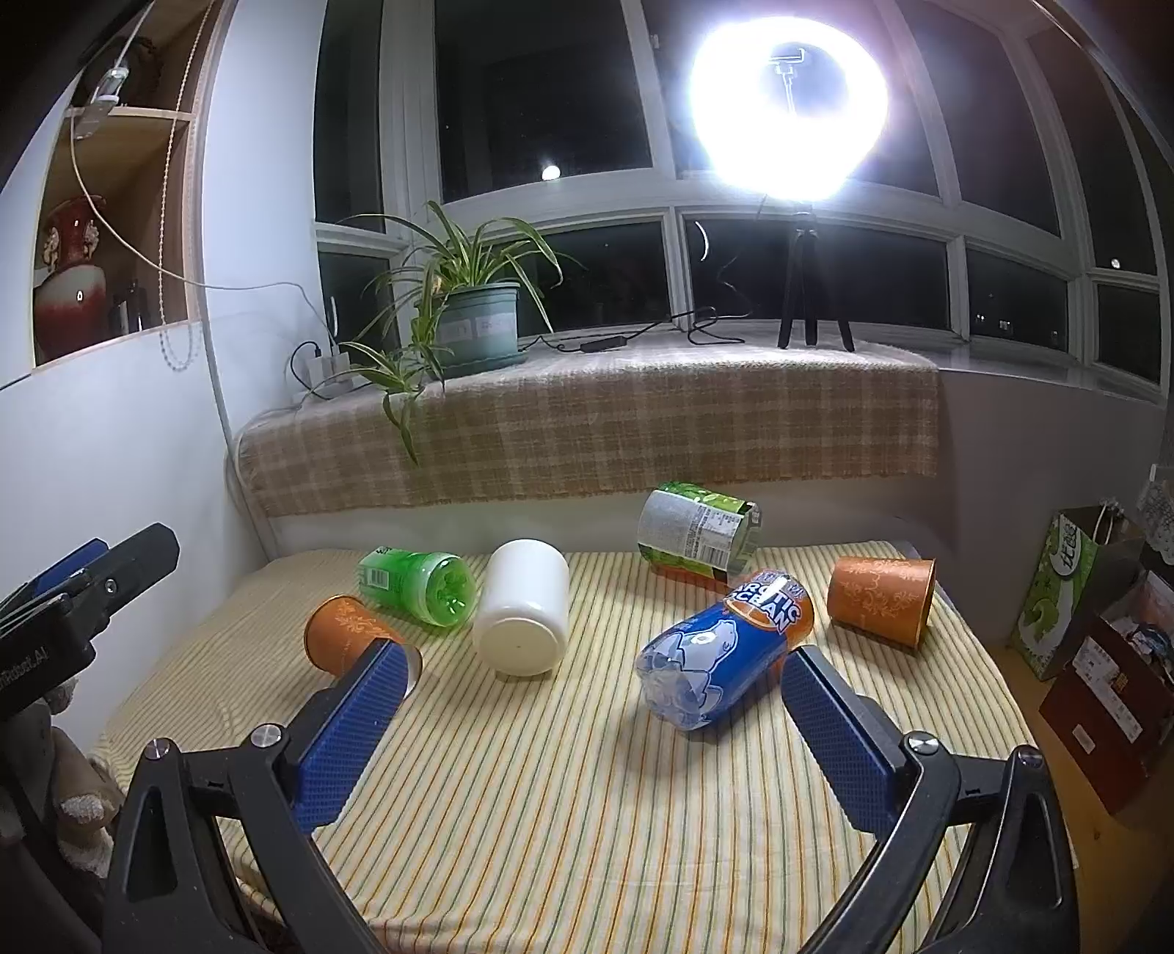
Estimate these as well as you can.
[request] Could you tell me whether the white cup at <519, 627> would fit into a gap 6.6 inches wide?
[reply] Yep
[request] In three-dimensional space, how far apart are the orange paper cup at <886, 597> and the white cup at <519, 627>? Report lengths in inches. No need to be exact.
[reply] 11 inches
